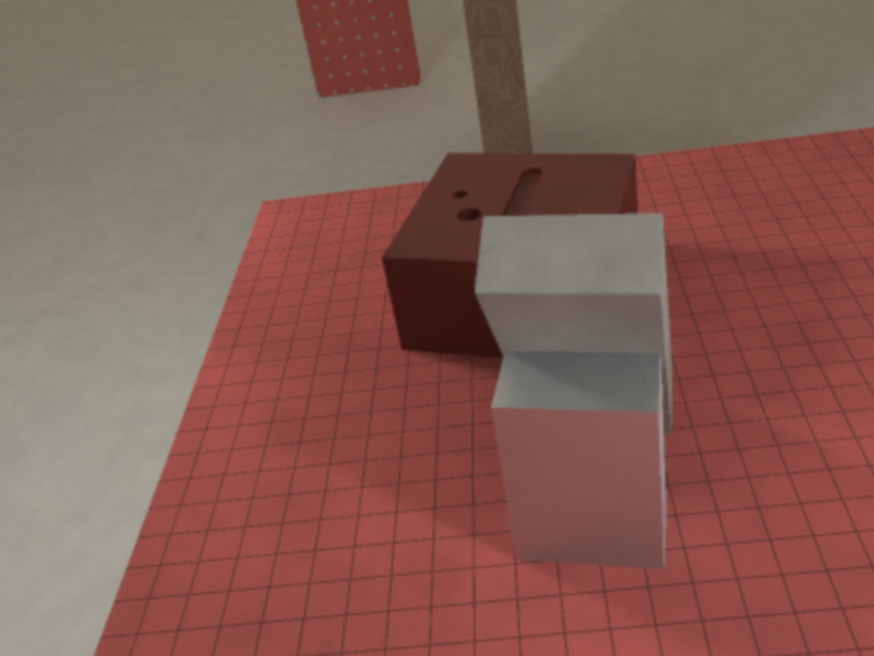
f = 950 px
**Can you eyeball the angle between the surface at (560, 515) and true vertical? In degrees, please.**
0

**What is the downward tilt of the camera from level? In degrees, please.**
36

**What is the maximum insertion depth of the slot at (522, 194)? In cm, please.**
0.5

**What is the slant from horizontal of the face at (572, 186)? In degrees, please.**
0

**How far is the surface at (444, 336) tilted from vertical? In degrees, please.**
0

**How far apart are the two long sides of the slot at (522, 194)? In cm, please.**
1.6

